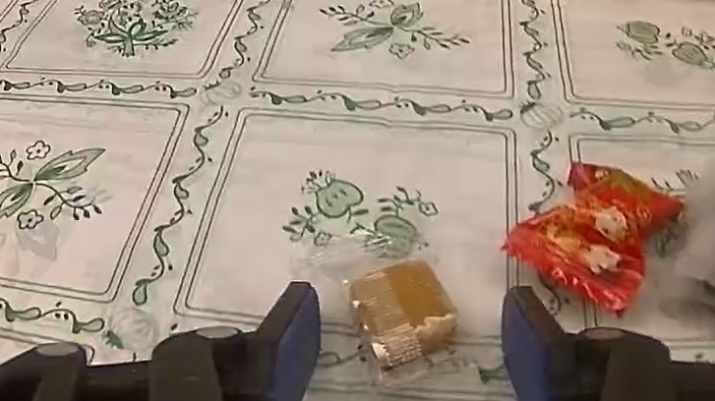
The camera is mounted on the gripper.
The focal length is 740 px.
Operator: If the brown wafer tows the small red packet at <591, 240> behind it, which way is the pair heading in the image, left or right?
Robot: left
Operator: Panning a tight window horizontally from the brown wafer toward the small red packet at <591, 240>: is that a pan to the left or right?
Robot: right
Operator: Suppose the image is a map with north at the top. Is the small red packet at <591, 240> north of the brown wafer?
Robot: yes
